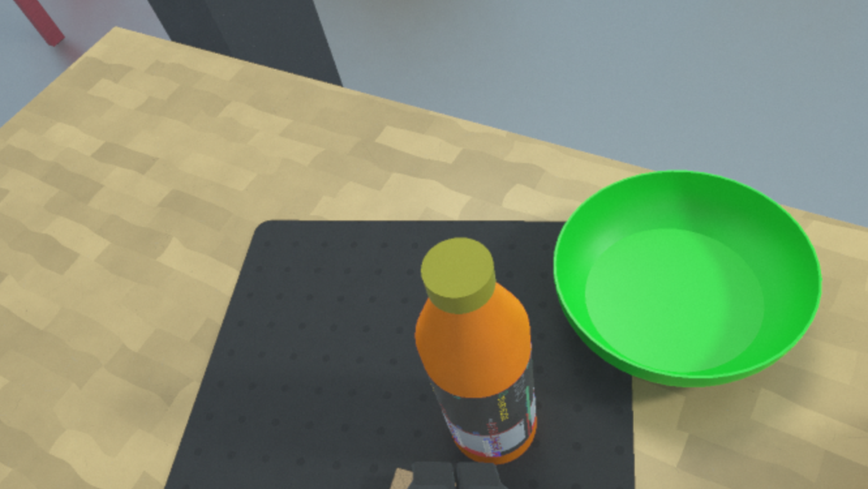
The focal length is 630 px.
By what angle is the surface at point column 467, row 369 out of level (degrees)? 67 degrees
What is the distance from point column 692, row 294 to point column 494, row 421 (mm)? 182 mm
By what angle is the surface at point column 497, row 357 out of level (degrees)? 67 degrees
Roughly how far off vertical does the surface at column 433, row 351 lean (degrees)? 23 degrees
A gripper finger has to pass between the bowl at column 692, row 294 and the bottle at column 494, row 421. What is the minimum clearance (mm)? 42 mm
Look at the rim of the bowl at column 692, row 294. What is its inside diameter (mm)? 153 mm
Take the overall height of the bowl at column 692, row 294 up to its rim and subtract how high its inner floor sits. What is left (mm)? 38 mm
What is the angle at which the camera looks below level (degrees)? 52 degrees
